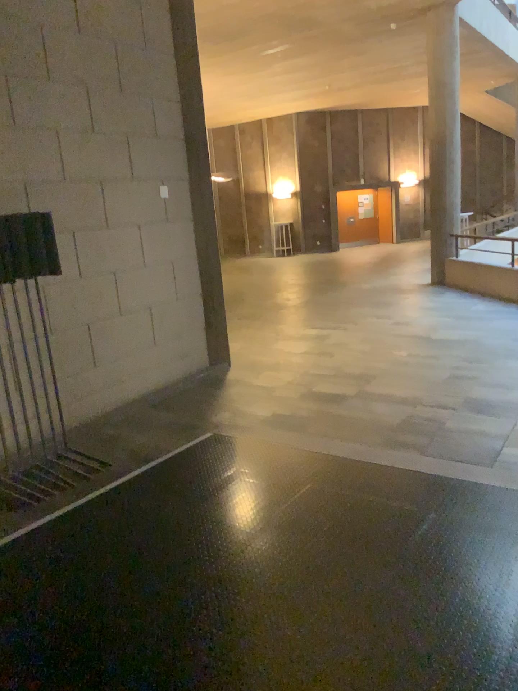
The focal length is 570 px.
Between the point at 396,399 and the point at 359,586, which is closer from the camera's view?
the point at 359,586

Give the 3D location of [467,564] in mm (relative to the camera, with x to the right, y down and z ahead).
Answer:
(941, 1019, 2580)

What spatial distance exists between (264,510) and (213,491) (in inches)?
16.5

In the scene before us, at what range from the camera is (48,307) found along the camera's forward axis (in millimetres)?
4668

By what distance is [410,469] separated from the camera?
365 centimetres

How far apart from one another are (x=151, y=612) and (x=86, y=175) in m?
3.71

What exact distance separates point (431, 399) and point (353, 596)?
2772mm

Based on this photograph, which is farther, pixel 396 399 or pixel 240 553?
pixel 396 399

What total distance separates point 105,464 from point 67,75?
10.2 feet

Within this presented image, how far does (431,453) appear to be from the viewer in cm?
387

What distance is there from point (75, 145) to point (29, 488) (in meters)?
2.78

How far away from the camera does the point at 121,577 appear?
2627mm

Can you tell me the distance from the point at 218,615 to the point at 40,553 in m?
1.07

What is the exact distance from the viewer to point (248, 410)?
16.3 ft

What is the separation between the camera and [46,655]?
85.3 inches

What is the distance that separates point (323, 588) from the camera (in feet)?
8.10

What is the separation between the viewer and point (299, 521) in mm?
3059

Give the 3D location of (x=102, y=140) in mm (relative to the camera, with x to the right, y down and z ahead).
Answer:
(-1355, -1723, 4996)

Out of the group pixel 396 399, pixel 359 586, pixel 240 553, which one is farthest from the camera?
pixel 396 399

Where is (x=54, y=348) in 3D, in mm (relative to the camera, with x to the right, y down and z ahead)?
(-1693, 86, 4754)

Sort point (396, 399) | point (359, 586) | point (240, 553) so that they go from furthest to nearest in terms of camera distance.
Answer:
point (396, 399) → point (240, 553) → point (359, 586)

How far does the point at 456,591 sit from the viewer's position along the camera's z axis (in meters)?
2.40
